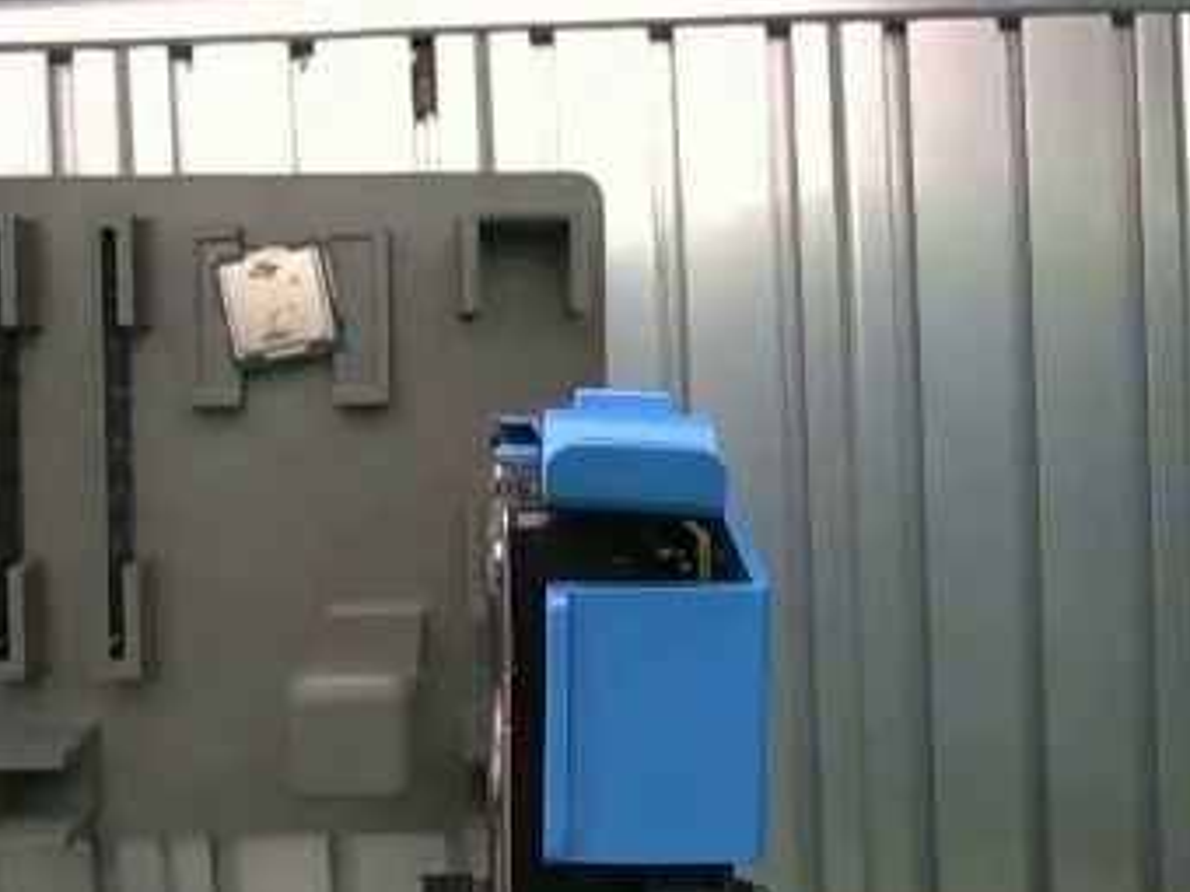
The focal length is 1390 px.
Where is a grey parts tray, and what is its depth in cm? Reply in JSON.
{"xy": [229, 641], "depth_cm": 45.6}
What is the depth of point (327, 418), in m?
0.453
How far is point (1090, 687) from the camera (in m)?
0.479
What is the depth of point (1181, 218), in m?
0.475
